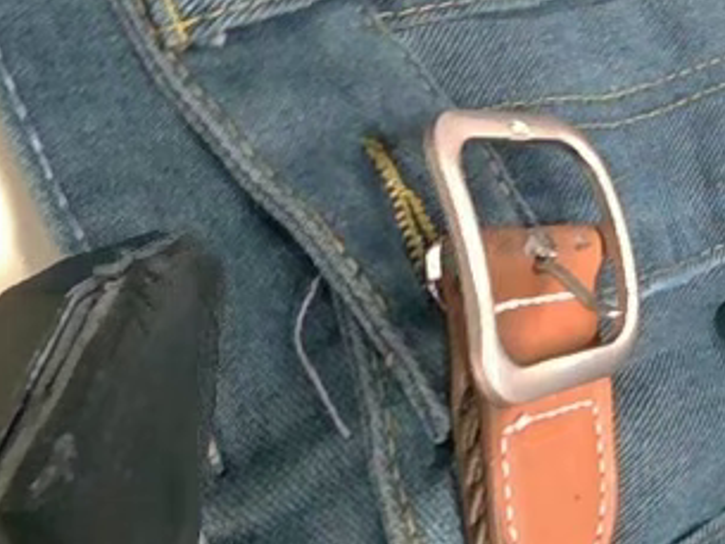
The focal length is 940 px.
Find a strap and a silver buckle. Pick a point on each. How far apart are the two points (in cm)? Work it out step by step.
Strap: pixel (536, 459), depth: about 10.5 cm
Silver buckle: pixel (502, 381), depth: about 9.9 cm
Gap across the image: about 1.1 cm
Depth gap = 10.5 - 9.9 = 0.6 cm
Distance = sqrt(gap across the image^2 + depth gap^2) = sqrt(1.1^2 + 0.6^2) = 1.3 cm
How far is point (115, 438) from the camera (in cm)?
6.8
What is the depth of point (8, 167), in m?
0.104
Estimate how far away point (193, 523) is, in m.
0.083
